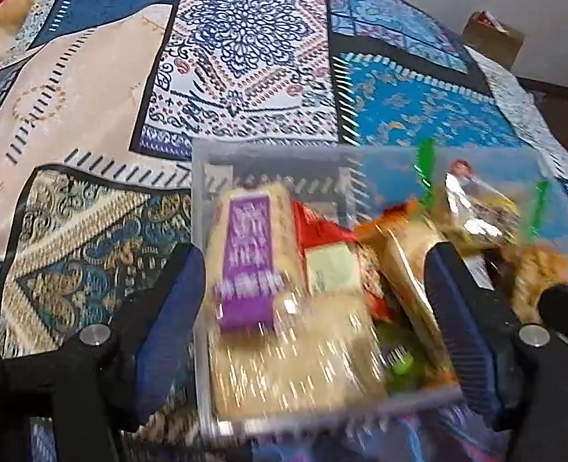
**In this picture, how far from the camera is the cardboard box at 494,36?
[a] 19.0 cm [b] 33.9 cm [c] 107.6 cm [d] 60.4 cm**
c

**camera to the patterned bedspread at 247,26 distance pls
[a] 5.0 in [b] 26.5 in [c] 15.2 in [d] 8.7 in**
c

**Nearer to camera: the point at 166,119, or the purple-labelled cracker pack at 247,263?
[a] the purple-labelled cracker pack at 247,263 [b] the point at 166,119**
a

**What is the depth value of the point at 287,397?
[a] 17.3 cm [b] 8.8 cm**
a

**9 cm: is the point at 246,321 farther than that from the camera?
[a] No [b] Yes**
b

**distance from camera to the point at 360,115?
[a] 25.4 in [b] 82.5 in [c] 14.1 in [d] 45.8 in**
c

